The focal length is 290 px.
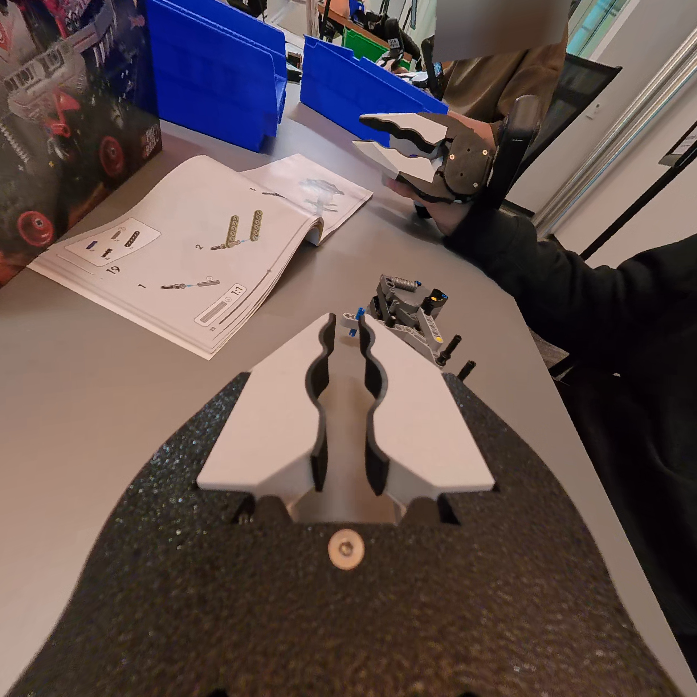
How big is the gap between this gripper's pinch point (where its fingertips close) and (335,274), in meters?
0.145

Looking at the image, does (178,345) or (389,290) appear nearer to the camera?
(178,345)

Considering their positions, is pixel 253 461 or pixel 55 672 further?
pixel 253 461

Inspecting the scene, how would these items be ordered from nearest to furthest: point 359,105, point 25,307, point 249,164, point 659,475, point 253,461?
point 253,461 < point 25,307 < point 659,475 < point 249,164 < point 359,105

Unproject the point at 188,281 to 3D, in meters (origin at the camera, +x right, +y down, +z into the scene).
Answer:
(-0.117, -0.049, 0.213)

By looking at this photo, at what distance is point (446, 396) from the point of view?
87mm

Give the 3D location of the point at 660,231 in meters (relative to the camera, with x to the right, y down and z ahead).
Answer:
(2.442, -0.912, 2.286)

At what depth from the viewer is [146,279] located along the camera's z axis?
203 millimetres

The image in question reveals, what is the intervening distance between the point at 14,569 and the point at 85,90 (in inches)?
10.55

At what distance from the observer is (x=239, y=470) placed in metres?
0.067

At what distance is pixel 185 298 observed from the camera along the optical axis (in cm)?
20.4

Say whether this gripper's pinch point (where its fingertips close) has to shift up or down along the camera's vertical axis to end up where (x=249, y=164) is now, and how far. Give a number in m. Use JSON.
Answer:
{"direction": "up", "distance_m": 0.213}

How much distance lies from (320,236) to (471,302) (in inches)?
7.40

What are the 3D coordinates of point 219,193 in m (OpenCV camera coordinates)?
(-0.110, -0.132, 0.248)

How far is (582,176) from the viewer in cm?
315.1

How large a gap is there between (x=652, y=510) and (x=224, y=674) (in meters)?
0.353

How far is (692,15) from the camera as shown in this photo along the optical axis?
7.916 feet

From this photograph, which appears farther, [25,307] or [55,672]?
[25,307]

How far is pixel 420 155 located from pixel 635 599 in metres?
0.448

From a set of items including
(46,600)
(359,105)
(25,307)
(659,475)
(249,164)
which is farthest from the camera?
(359,105)

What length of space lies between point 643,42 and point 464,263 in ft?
13.674

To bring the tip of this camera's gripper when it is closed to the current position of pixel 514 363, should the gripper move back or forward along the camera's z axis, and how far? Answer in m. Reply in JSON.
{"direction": "forward", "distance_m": 0.143}

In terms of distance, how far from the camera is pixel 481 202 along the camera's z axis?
14.43 inches

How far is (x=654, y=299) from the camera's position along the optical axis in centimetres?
34.8

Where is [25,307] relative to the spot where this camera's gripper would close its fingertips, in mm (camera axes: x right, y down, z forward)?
(-181, -8, 11)

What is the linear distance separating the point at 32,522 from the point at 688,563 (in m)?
0.398

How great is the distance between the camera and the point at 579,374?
1.310ft
